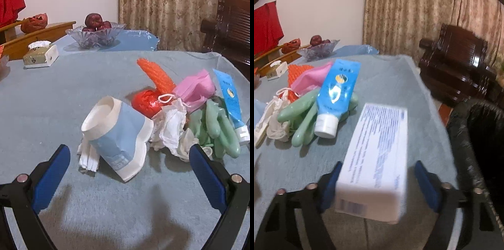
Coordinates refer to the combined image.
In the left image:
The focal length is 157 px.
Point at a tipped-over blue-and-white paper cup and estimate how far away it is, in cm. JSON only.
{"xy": [117, 134], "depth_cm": 14.9}
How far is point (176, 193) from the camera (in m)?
0.151
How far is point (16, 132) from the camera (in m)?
0.226
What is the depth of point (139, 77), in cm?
37.9
